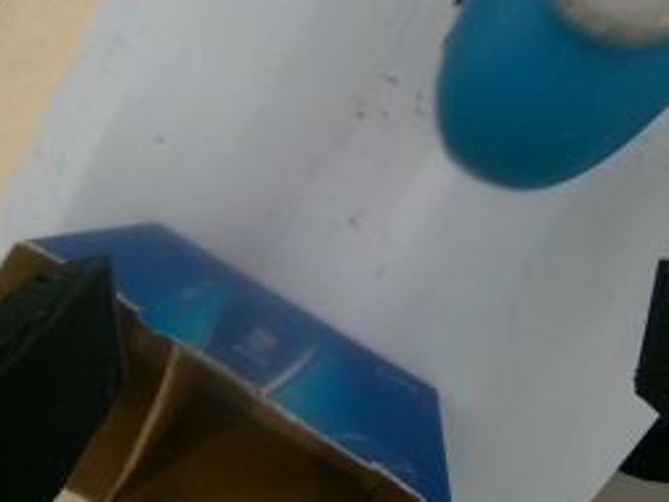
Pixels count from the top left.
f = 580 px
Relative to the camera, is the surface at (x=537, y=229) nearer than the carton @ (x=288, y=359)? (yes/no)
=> No
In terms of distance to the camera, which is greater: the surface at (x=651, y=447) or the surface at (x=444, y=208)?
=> The surface at (x=651, y=447)
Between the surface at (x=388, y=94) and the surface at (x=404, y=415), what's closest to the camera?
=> The surface at (x=404, y=415)
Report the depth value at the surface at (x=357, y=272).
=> 422 mm
